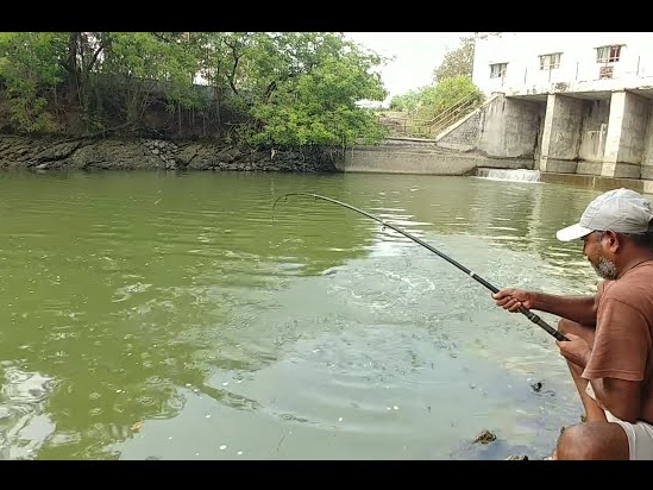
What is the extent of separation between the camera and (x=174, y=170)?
69.1 ft

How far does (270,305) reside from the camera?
542 centimetres

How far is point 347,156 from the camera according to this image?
25.2m

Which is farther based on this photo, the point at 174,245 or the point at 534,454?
the point at 174,245

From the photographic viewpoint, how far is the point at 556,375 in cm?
400

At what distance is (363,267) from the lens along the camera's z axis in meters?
7.14

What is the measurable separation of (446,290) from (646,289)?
13.7 ft

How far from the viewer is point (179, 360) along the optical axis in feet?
13.2

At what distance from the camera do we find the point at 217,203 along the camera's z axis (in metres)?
12.3

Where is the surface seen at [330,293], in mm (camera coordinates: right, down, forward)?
(36, 490, 5937)

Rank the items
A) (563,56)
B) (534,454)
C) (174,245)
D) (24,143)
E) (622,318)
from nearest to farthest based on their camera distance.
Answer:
(622,318) → (534,454) → (24,143) → (174,245) → (563,56)

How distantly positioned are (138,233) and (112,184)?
241 inches

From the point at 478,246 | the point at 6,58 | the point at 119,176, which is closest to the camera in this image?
the point at 6,58

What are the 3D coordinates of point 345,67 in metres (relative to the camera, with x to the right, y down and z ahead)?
(0.75, -7.04, 23.13)

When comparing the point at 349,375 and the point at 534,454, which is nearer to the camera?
the point at 534,454

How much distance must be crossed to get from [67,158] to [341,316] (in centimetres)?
788

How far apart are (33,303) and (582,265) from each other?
652 cm

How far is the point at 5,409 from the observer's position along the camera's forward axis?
3071mm

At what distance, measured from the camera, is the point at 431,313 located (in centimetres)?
536

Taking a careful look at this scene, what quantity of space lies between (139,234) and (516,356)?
562 centimetres

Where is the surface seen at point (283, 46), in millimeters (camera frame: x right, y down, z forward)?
(-1670, -7730, 22841)

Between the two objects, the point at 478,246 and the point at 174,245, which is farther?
the point at 478,246

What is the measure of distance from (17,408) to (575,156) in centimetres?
2798
